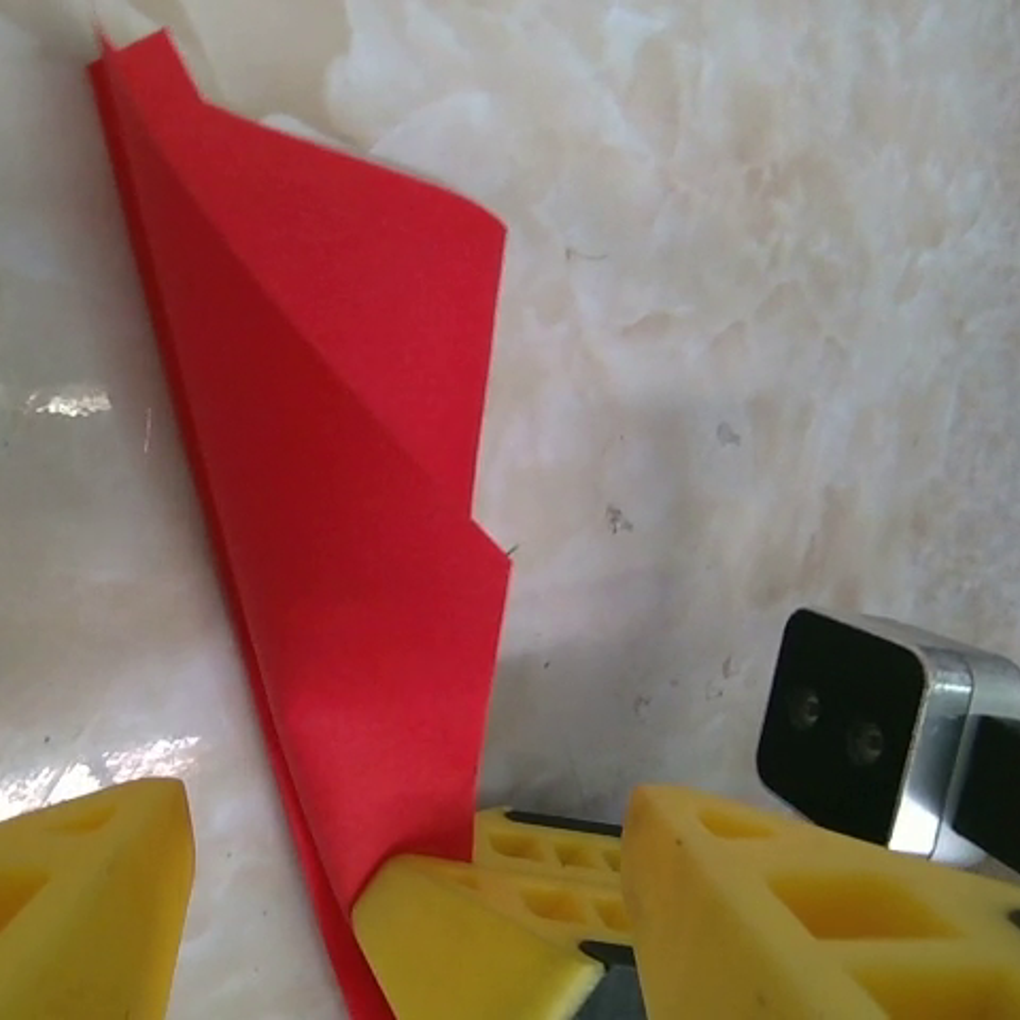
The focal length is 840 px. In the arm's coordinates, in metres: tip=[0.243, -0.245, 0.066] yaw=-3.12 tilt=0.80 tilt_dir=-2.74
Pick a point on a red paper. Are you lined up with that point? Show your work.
Red paper: pixel (319, 285)
Going straight down, the gripper lands at: (182, 694)
Error right in the picture ≈ 0.025 m
Error up in the picture ≈ 0.062 m
Picture right, in the arm's axes = (cos(yaw), sin(yaw)) = (cos(-3.12), sin(-3.12)) = (-1.000, -0.022)
Picture up, in the arm's axes = (-sin(yaw), cos(yaw)) = (0.022, -1.000)
Move = error right × picture right + error up × picture up = 0.025 × (-1.000, -0.022) + 0.062 × (0.022, -1.000) = (-0.024, -0.063) m
Goal = tip + move = (0.243, -0.245) + (-0.024, -0.063) = (0.219, -0.308) m
Distance to move = √((-0.024)² + (-0.063)²) = 0.067 m
Lined up (within 0.02 m)? 0.067 ≥ 0.02, so no
